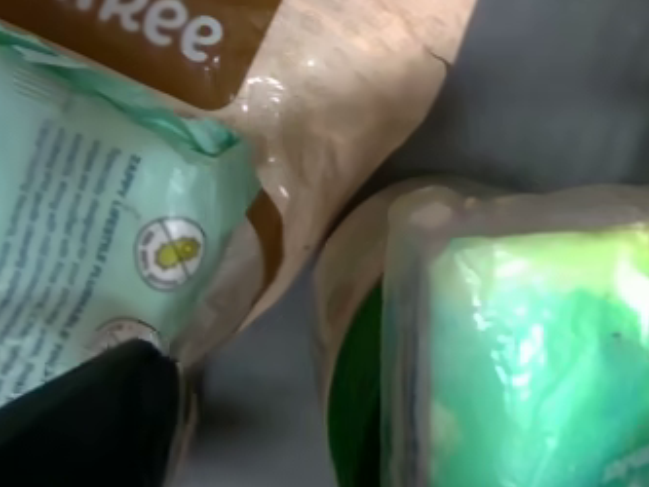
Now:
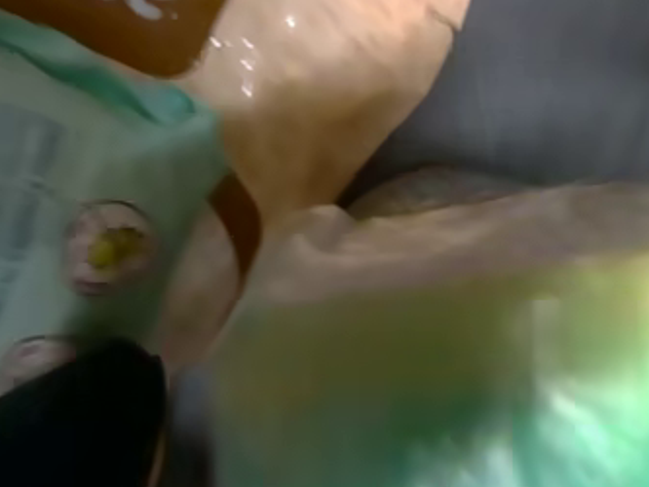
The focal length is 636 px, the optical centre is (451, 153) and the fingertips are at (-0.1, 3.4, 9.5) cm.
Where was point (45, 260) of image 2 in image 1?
[124, 260]
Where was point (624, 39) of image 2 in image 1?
[597, 74]
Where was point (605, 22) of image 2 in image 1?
[579, 58]
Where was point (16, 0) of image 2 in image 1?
[94, 49]
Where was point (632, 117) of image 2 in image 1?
[600, 141]
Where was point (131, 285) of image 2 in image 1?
[188, 282]
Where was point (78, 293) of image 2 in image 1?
[149, 287]
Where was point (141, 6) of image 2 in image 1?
[190, 52]
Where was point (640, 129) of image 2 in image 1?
[606, 151]
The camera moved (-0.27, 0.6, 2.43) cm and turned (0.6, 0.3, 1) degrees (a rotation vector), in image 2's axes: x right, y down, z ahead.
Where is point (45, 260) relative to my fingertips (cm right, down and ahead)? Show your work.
Same point in image 1: (124, 260)
Lens distortion: small
Corrected for the turn = (124, 260) rotated by (-0.6, -0.3, -1) degrees = (121, 273)
Disparity in x = 121 − 45 = 76 px
Pixels from centre = 121 − 451 = -330 px
Depth = (focal length × move right − pixels from centre × move ahead) / disparity = (636 × (-0.27) − (-330) × 2.43) / 76 = (-171.72 − (-801.9)) / 76 = 630.18 / 76 = 8.3 cm
Right of the camera = (x − centre x) × depth / focal length = (45 − 451) × 8.3 / 636 = -5.3 cm
Down from the camera = (y − centre y) × depth / focal length = (260 − 153) × 8.3 / 636 = 1.4 cm
Offset = (right, down, depth) − fingertips = (-5.3, 1.4, 8.3) − (-0.1, 3.4, 9.5) = (-5.2, -2.0, -1.2) cm
Would closing now pinch that exact spot? no
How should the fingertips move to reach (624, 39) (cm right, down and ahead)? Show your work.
Same point in image 1: (597, 74)
Lens distortion: small
Corrected for the turn = (597, 74) rotated by (-0.6, -0.3, -1) degrees = (592, 78)
Disparity in y = 78 − 39 = 39 px
Pixels from centre = 78 − 153 = -75 px
Depth = (focal length × move down − pixels from centre × move ahead) / disparity = (636 × 0.6 − (-75) × 2.43) / 39 = (381.6 − (-182.25)) / 39 = 563.85 / 39 = 14.5 cm
Right of the camera = (x − centre x) × depth / focal length = (624 − 451) × 14.5 / 636 = 3.9 cm
Down from the camera = (y − centre y) × depth / focal length = (39 − 153) × 14.5 / 636 = -2.6 cm
Offset = (right, down, depth) − fingertips = (3.9, -2.6, 14.5) − (-0.1, 3.4, 9.5) = (4.0, -6.0, 5.0) cm
Would closing now pinch that exact spot? no
